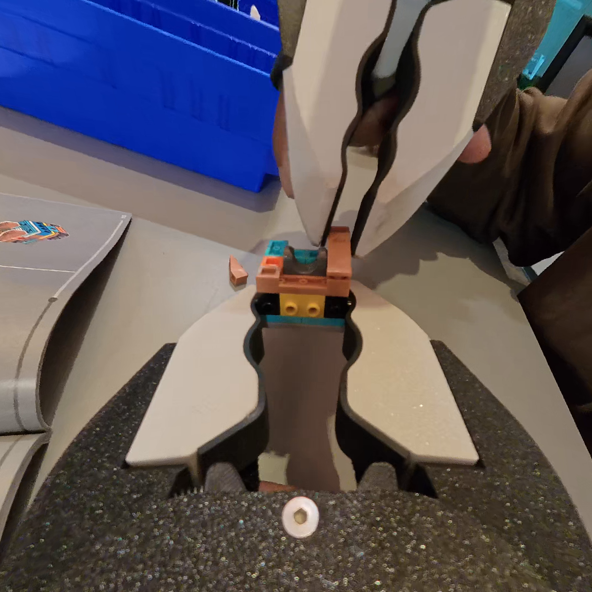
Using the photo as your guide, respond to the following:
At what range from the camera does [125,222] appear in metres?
0.23

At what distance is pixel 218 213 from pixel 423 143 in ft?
0.70

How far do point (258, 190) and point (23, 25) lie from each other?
201mm

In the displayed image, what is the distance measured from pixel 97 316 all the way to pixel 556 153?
0.39m

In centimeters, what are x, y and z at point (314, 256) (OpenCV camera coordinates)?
(0.7, -1.5, 12.0)

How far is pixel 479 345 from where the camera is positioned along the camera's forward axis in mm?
258

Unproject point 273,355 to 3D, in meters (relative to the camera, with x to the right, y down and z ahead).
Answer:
(-0.014, 0.039, 0.196)

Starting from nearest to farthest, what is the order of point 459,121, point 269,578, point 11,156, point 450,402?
1. point 269,578
2. point 450,402
3. point 459,121
4. point 11,156

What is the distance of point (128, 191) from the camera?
0.867 ft

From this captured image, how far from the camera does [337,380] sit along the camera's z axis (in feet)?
0.64

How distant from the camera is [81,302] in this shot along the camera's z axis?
0.605 ft

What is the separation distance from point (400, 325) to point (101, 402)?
0.15 metres

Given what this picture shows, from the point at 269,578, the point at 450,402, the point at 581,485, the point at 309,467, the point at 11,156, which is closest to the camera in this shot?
the point at 269,578

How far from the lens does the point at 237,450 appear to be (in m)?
0.07

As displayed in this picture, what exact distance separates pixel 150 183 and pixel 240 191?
82 mm

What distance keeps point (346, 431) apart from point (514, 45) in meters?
0.13

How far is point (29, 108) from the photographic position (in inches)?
11.35

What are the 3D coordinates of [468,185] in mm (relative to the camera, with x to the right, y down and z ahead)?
(177, -113, 315)

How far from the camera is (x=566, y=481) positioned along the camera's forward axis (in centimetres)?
19.1

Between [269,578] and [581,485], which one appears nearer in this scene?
[269,578]

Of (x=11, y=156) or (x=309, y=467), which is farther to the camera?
(x=11, y=156)

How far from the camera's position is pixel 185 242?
0.24 m

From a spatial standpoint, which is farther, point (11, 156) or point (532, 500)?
point (11, 156)
